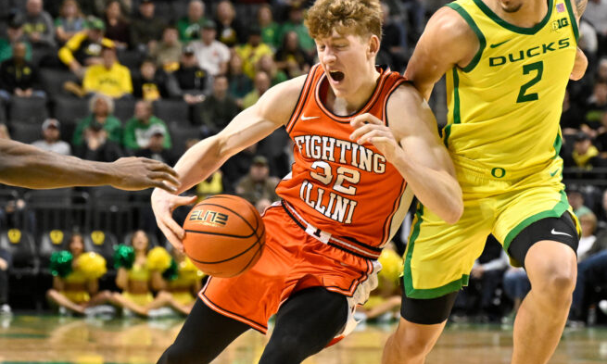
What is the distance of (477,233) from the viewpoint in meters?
5.12

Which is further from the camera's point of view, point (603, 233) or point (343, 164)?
point (603, 233)

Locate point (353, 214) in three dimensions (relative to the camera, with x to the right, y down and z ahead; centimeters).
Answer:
(20, 13, 487)

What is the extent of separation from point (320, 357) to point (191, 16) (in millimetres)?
8297

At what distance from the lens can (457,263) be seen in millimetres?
5098

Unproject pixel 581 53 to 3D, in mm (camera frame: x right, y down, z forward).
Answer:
(1260, -584, 5511)

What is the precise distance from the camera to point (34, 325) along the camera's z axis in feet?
43.3

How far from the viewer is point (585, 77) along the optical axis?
1657 centimetres

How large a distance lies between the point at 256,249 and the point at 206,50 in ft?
41.9

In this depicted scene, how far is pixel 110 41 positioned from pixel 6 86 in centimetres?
177

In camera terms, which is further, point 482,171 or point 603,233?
point 603,233

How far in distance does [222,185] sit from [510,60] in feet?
34.5

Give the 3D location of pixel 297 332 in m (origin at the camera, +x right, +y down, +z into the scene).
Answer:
(-0.02, 0.55, 4.48)

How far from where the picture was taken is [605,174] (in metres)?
15.4

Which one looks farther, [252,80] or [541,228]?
[252,80]

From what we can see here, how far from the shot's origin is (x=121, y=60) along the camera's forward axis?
55.6ft

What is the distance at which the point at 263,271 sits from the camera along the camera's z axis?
475 cm

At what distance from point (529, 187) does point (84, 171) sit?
1946mm

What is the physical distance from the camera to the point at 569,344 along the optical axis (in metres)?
12.0

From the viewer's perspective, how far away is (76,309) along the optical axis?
14715 mm

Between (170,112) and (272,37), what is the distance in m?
2.19
